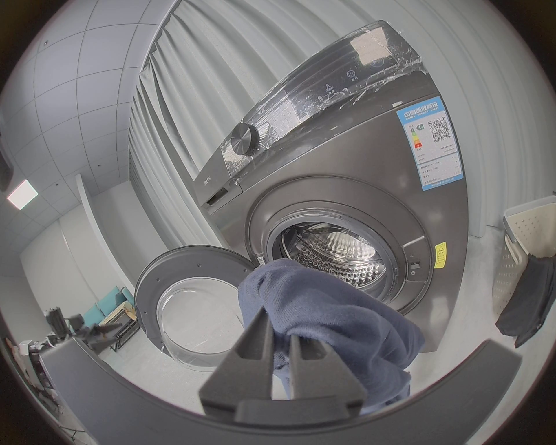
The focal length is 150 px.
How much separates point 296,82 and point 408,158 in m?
0.186

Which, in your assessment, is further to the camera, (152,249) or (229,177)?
(152,249)

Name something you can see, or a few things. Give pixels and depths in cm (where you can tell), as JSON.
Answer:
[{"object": "dark garment", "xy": [527, 302]}, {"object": "drum", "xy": [336, 255], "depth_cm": 61.6}, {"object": "blue garment", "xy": [330, 319]}]

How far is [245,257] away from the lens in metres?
0.435

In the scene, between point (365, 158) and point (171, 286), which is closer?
point (365, 158)

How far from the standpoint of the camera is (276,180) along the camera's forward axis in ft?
0.889

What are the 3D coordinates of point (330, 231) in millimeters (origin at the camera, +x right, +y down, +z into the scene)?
(218, 39, 618)

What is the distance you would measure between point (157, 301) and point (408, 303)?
0.642 m

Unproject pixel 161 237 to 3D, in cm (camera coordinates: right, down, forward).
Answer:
(-307.5, 41.0, 330.1)

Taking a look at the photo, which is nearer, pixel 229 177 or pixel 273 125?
pixel 273 125

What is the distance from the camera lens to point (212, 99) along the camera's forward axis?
2.706 ft

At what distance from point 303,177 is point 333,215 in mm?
84

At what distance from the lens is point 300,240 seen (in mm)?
727

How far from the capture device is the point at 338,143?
0.186 metres

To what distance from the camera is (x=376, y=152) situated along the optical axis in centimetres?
16.7

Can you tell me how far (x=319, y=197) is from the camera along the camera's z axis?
0.255 metres

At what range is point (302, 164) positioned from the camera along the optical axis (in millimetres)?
231

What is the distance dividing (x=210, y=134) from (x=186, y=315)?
3.706 feet
